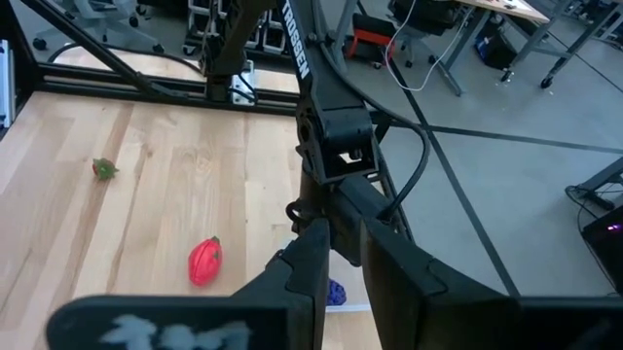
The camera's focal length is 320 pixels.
Work out how much the end effector should move sideways and vertically to point at the red tomato near (206, 254). A rough figure will do.
=> left: 0.17 m; down: 0.22 m
How far must the end effector move forward until its tips are level with the red tomato near (206, 254)? A rough figure will do.
=> 0.30 m
